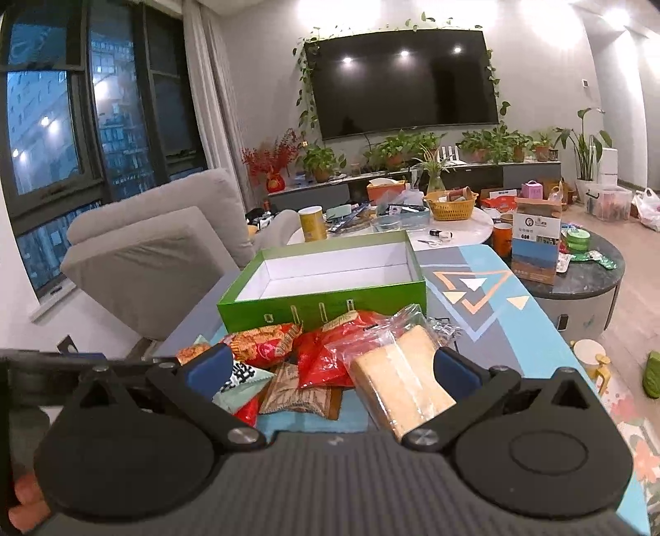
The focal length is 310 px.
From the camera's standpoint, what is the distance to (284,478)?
0.142 feet

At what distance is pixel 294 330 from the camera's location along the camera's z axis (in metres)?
0.357

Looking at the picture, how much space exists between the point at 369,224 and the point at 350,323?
853mm

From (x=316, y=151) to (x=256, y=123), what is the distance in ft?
2.148

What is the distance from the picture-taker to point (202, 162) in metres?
2.239

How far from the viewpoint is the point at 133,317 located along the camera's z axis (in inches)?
33.58

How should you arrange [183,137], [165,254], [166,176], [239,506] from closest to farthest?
[239,506]
[165,254]
[166,176]
[183,137]

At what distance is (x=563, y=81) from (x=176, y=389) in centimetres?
351.3

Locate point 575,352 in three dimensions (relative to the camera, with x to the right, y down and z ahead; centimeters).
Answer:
(57.5, 18.7, 54.2)

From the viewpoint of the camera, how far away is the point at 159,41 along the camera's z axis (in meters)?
1.518

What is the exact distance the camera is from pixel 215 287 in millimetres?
626

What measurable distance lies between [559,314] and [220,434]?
2.897ft

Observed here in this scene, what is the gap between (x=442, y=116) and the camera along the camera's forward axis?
88.33 inches

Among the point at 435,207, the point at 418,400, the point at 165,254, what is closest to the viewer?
the point at 418,400

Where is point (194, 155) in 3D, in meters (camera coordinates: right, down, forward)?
(-1.115, -0.946, 2.136)

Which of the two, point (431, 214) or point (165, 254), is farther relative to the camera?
point (431, 214)

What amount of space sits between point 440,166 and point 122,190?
170.3cm

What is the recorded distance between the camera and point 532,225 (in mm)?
665

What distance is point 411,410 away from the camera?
0.205m

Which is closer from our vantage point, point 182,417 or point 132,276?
point 182,417

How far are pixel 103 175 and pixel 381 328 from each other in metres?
1.637

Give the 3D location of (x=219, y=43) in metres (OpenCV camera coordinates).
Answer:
(-1.016, -2.047, 2.015)

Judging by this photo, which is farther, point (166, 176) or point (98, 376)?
point (166, 176)
